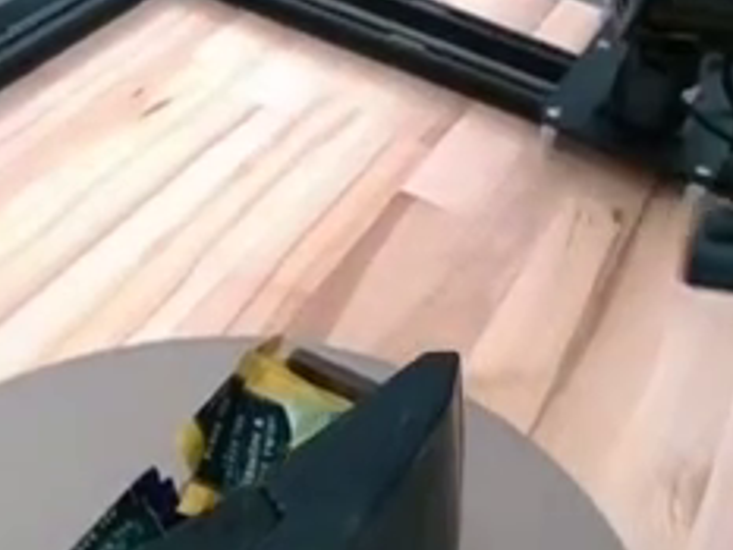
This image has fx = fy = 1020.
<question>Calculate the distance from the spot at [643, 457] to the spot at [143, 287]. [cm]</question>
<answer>Straight-line distance, the spot at [643, 457] to the spot at [143, 287]: 27.6 centimetres.</answer>
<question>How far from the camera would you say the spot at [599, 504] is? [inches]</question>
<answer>Looking through the camera, the spot at [599, 504] is about 19.1 inches away.</answer>
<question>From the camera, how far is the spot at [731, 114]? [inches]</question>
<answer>The estimated depth of the spot at [731, 114] from the camera is 26.6 inches.</answer>
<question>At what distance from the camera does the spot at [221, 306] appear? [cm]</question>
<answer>Seen from the camera, the spot at [221, 306] lies at a depth of 56.0 centimetres.</answer>
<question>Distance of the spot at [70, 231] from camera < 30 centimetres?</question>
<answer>no</answer>
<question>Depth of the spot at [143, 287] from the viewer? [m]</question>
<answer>The distance from the camera to the spot at [143, 287] is 0.565 metres.</answer>
